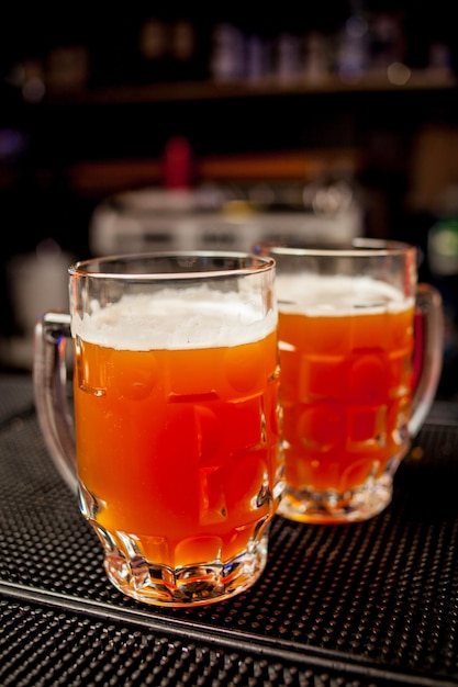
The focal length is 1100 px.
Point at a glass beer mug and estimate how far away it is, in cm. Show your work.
Position in the image: (169, 417)
Edge pixels: (153, 256), (189, 605)
Size in the image = sqrt((189 - 153)^2 + (605 - 256)^2) = 351 px
Real size: about 14.4 cm
Depth = focal length * real size / size in the image = 1100 * 14.4 / 351 = 45.1 cm
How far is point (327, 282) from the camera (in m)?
0.54
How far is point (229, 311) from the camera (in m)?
0.46
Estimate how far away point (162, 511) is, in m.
0.45
